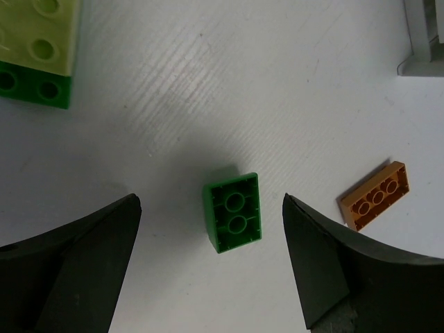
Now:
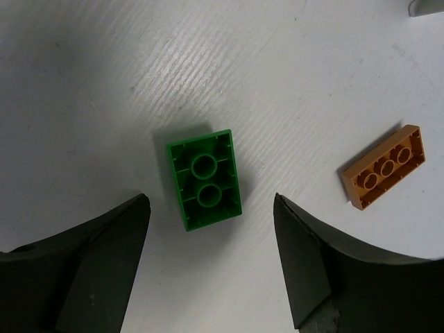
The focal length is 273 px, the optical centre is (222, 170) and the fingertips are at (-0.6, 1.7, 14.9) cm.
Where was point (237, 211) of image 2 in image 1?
[258, 236]
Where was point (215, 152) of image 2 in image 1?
[243, 190]
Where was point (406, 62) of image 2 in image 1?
[395, 110]
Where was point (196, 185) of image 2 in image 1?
[227, 216]
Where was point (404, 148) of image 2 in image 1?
[392, 180]
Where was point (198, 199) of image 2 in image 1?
[228, 227]
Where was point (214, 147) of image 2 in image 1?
[243, 186]
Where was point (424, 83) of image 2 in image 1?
[409, 127]
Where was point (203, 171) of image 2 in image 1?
[233, 205]
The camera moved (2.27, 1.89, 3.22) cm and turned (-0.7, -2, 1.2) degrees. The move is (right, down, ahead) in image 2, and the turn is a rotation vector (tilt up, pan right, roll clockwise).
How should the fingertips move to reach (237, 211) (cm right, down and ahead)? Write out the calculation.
Match in image 1: (258, 236)
Lens distortion: small
With the camera's turn undone = (258, 236) rotated by (0.7, 2, -1.2) degrees = (269, 232)
Disparity in x = 269 - 237 = 32 px
Pixels from centre = 269 - 222 = 47 px
Depth = (focal length * move right - pixels from centre * move ahead) / disparity = (273 * 2.27 - 47 * 3.22) / 32 = (619.71 - 151.34) / 32 = 468.37 / 32 = 14.6 cm
Right of the camera = (x - centre x) * depth / focal length = (237 - 222) * 14.6 / 273 = 0.8 cm
Down from the camera = (y - centre y) * depth / focal length = (211 - 170) * 14.6 / 273 = 2.2 cm
From the fingertips = (right, down, depth) - fingertips = (0.8, 2.2, 14.6) - (-0.6, 1.7, 14.9) = (1.4, 0.5, -0.3) cm
Between the fingers? yes
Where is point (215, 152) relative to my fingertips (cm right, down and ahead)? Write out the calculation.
Match in image 1: (243, 190)
Lens distortion: small
With the camera's turn undone = (243, 190) rotated by (0.7, 2, -1.2) degrees = (253, 186)
Disparity in x = 253 - 215 = 38 px
Pixels from centre = 253 - 222 = 31 px
Depth = (focal length * move right - pixels from centre * move ahead) / disparity = (273 * 2.27 - 31 * 3.22) / 38 = (619.71 - 99.82) / 38 = 519.89 / 38 = 13.7 cm
Right of the camera = (x - centre x) * depth / focal length = (215 - 222) * 13.7 / 273 = -0.4 cm
Down from the camera = (y - centre y) * depth / focal length = (152 - 170) * 13.7 / 273 = -0.9 cm
From the fingertips = (right, down, depth) - fingertips = (-0.4, -0.9, 13.7) - (-0.6, 1.7, 14.9) = (0.2, -2.6, -1.2) cm
Between the fingers? no
